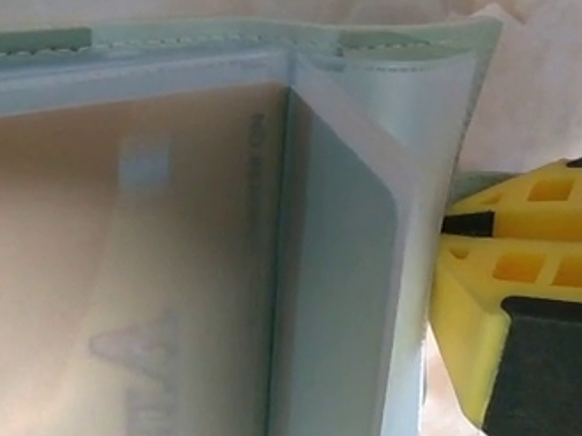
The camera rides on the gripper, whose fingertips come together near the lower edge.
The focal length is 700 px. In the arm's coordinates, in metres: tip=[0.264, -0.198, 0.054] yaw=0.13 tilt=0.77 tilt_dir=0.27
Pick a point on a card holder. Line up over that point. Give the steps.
Card holder: pixel (159, 258)
Where the gripper would land: (148, 326)
Offset right in the image ~ 0.004 m
Offset up in the image ~ 0.012 m
Image right, in the arm's axes = (cos(yaw), sin(yaw)) = (cos(0.13), sin(0.13)) = (0.992, 0.130)
Image up, in the arm's axes = (-sin(yaw), cos(yaw)) = (-0.130, 0.992)
Move = offset right * image right + offset up * image up = 0.004 * (0.992, 0.130) + 0.012 * (-0.130, 0.992) = (0.002, 0.012) m
New position = tip + move = (0.264, -0.198) + (0.002, 0.012) = (0.266, -0.186) m
Length of the move = sqrt(0.002**2 + 0.012**2) = 0.012 m
Lined up before the move (within 0.02 m)? 0.012 < 0.02, so yes
